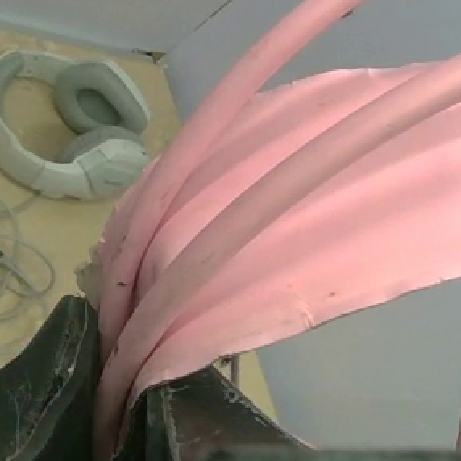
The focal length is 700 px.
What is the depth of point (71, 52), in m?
0.931
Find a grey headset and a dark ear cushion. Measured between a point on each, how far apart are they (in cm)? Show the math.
Grey headset: pixel (97, 166), depth ≈ 75.4 cm
Dark ear cushion: pixel (97, 105), depth ≈ 82.8 cm
Difference in the image plane ≈ 7.6 cm
Depth difference = 82.8 − 75.4 = 7.4 cm
Total distance = √(difference in the image plane² + depth difference²) = √(7.6² + 7.4²) = 10.6 cm
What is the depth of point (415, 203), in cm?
9.5
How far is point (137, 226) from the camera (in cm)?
10.2
